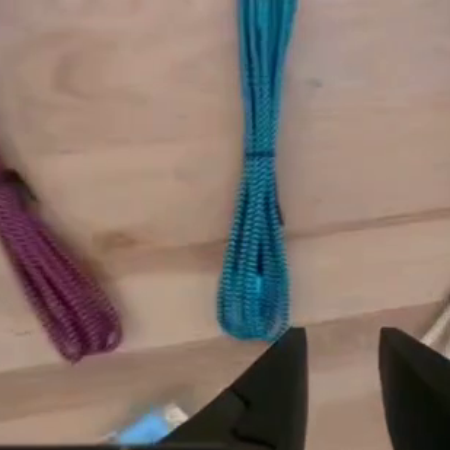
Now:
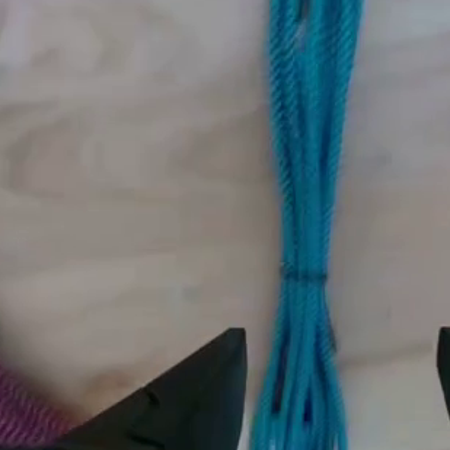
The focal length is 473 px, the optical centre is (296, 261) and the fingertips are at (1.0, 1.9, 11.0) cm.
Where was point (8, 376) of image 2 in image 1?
[46, 228]
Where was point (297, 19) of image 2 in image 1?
out of view
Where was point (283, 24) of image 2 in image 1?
out of view
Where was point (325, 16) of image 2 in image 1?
out of view
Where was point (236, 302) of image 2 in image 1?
[209, 181]
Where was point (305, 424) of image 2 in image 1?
[258, 276]
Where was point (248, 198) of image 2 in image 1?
[220, 105]
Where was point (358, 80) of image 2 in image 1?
[300, 24]
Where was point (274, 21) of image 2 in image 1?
out of view
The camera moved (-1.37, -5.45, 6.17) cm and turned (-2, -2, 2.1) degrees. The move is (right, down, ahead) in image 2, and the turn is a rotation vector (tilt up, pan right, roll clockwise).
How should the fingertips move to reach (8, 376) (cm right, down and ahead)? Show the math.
Match in image 1: (46, 228)
Lens distortion: small
Corrected for the turn = (46, 228) rotated by (2, 2, -2.1) degrees = (65, 221)
Shift in y = 221 − 376 = -155 px
Pixels from centre = 221 − 261 = -40 px
Depth = (focal length × move down − pixels from centre × move ahead) / shift = (473 × (-5.45) − (-40) × 6.17) / (-155) = (-2577.85 − (-246.8)) / (-155) = -2331.05 / (-155) = 15.0 cm
Right of the camera ≈ -9.3 cm
Down from the camera ≈ 3.7 cm
From the fingertips = (right, down, depth) − fingertips = (-9.3, 3.7, 15.0) − (1.0, 1.9, 11.0) = (-10.3, 1.8, 4.0) cm
Between the fingers? no
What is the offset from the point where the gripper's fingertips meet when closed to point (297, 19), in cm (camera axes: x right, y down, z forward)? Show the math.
Match in image 1: out of view, so can't triangulate
Depth ≈ 11.8 cm
Right of the camera = (x − centre x) × depth / focal length = (297 − 296) × 11.8 / 473 = 0.0 cm
Down from the camera = (y − centre y) × depth / focal length = (19 − 261) × 11.8 / 473 = -6.0 cm
From the fingertips = (right, down, depth) − fingertips = (0.0, -6.0, 11.8) − (1.0, 1.9, 11.0) = (-1.0, -7.9, 0.8) cm
Between the fingers? no
